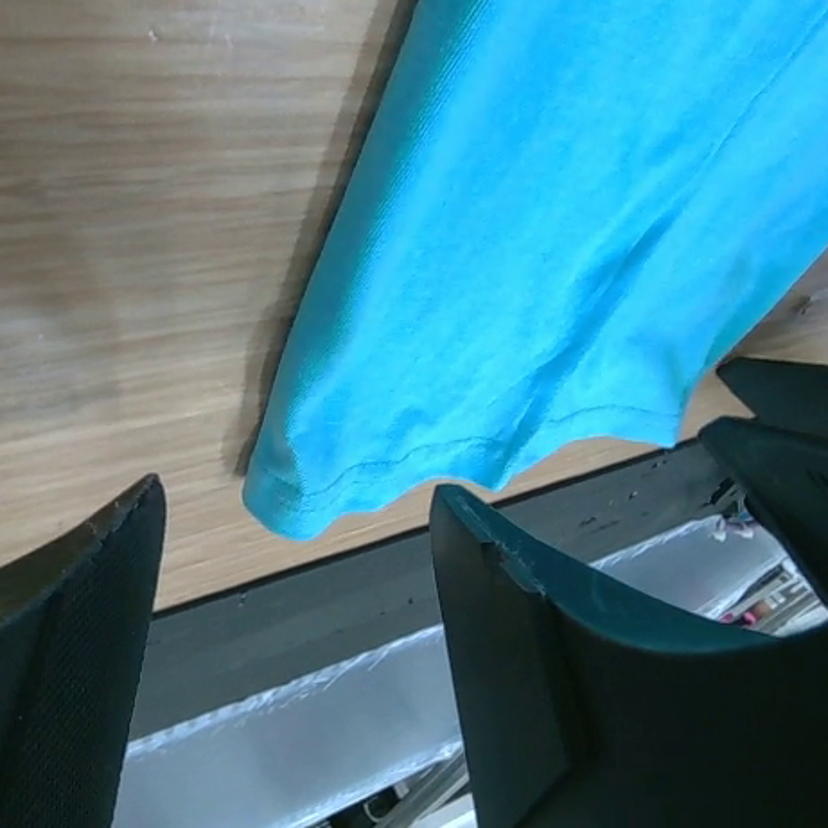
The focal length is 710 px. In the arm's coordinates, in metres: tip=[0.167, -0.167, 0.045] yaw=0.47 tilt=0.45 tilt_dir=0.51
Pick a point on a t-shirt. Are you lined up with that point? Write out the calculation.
T-shirt: pixel (613, 155)
Where the gripper would land: (236, 372)
Gap right in the image ~ 0.095 m
Gap up in the image ~ 0.038 m
Image right, in the arm's axes = (cos(yaw), sin(yaw)) = (cos(0.47), sin(0.47)) = (0.892, 0.453)
Image up, in the arm's axes = (-sin(yaw), cos(yaw)) = (-0.453, 0.892)
Move = gap right * image right + gap up * image up = 0.095 * (0.892, 0.453) + 0.038 * (-0.453, 0.892) = (0.068, 0.077) m
New position = tip + move = (0.167, -0.167) + (0.068, 0.077) = (0.235, -0.090) m
Distance to move = sqrt(0.068**2 + 0.077**2) = 0.103 m
Lined up (within 0.02 m)? 0.103 >= 0.02, so no
